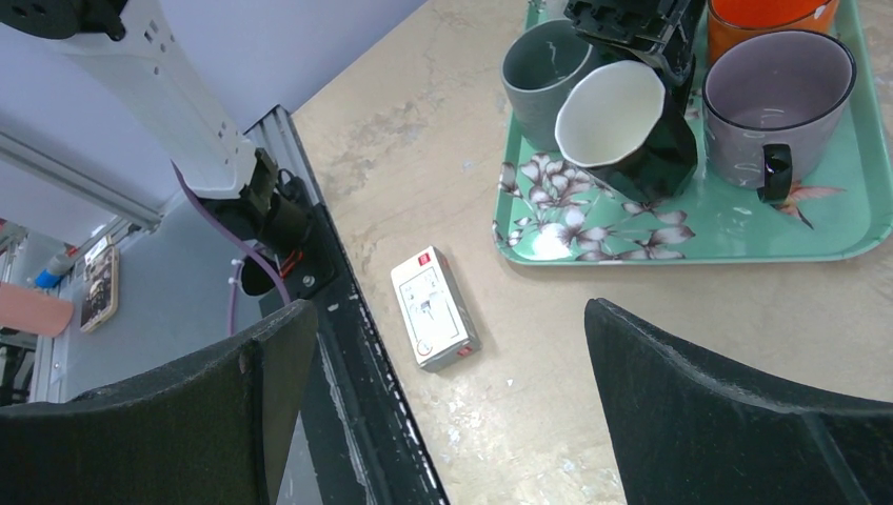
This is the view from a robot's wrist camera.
Viewed upside down, would the grey mug seen at (537,68) look lower in the photo than the black mug seen at (662,158)?
Answer: yes
Gripper's leading side when heading for the grey mug seen at (537,68), camera view: right or left?
Answer: right
If the grey mug seen at (537,68) should be pushed toward the purple mug seen at (774,88), do the fingers go on its right or left side in the camera image?
Answer: left
Would the black mug seen at (662,158) sit on the right once the photo is rotated through 180 degrees?
Answer: no
